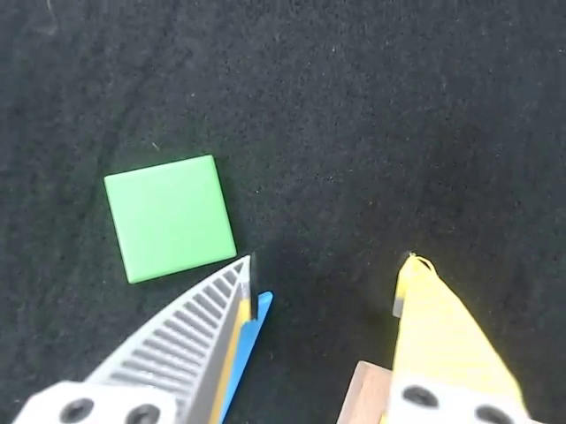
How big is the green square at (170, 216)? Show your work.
Physical size ≈ 3.4 cm
Endpoints: (115, 230), (224, 204)
Size in pixels = sqrt((224 - 115)^2 + (230 - 204)^2) = 112 px
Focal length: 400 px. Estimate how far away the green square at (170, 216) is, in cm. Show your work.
Depth = focal length * physical size / size in pixels = 400 * 3.4 / 112 = 12.1 cm
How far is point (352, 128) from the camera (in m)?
0.150
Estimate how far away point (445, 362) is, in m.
0.086
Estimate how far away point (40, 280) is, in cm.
12.9
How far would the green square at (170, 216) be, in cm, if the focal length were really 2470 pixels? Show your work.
Depth = focal length * physical size / size in pixels = 2470 * 3.4 / 112 = 75.0 cm
